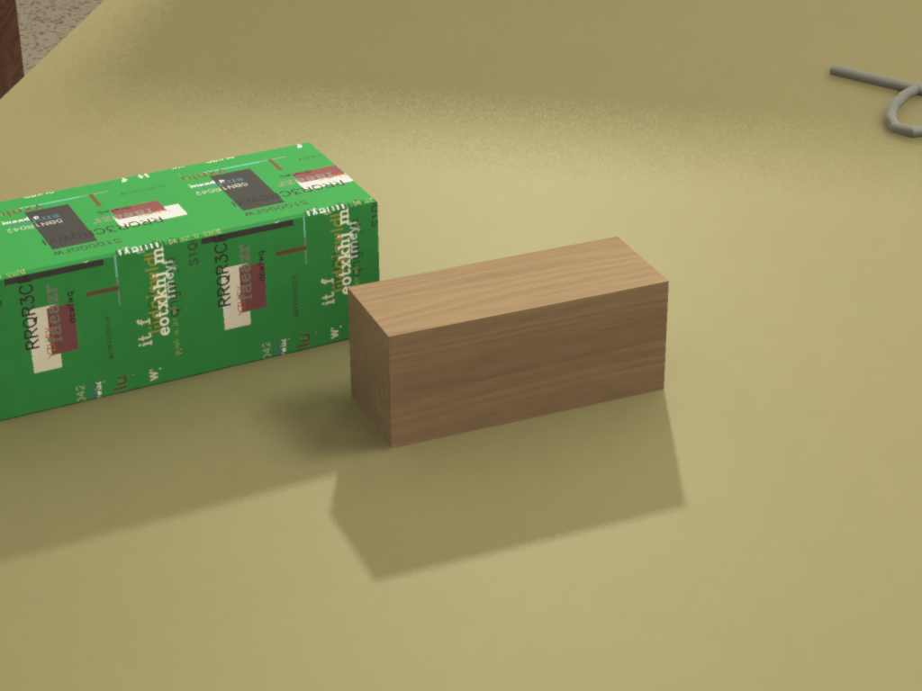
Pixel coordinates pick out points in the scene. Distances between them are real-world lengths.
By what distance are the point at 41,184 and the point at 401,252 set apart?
5.16 inches

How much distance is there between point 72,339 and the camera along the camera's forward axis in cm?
54.7

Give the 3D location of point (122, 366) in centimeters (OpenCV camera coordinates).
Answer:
(-9.1, 0.6, 55.7)

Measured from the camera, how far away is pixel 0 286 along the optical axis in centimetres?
53.1

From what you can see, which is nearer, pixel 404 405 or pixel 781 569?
pixel 781 569

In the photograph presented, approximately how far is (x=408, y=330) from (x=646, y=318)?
0.068 meters

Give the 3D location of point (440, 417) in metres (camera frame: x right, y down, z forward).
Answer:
(-0.005, 0.019, 0.537)

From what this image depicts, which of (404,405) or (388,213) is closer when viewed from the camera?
(404,405)

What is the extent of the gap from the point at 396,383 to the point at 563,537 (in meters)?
0.062

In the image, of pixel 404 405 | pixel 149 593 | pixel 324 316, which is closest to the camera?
pixel 149 593

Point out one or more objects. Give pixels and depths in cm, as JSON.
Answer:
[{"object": "block", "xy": [506, 340], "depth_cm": 53.4}]

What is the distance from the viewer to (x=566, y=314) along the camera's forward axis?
0.538 m

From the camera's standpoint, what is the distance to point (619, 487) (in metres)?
0.518

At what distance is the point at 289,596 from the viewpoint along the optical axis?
47.7 cm

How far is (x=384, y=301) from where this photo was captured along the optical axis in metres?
0.536

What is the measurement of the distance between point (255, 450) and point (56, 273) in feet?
0.226

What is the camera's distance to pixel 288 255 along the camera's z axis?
566 millimetres

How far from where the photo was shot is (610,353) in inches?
21.60
